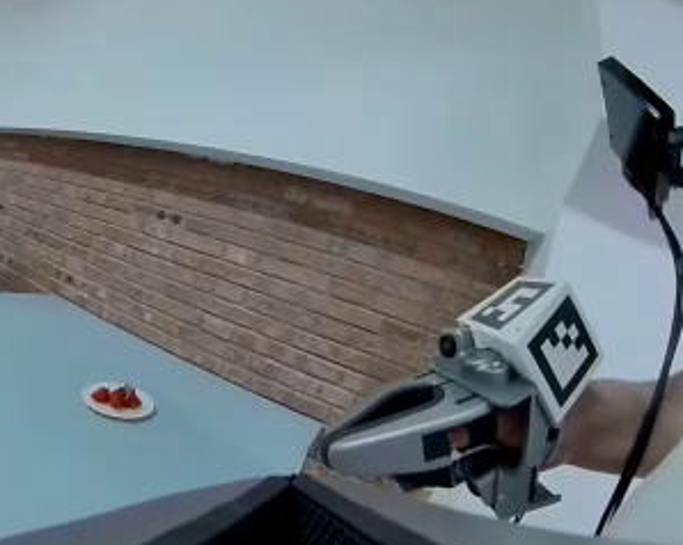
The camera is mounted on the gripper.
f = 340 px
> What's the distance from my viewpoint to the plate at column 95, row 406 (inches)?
20.7
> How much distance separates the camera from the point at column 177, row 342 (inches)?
40.3
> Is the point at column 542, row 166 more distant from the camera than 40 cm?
Yes.
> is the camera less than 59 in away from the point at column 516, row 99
Yes.
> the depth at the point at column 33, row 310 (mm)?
868
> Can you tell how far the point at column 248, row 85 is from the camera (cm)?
93.6
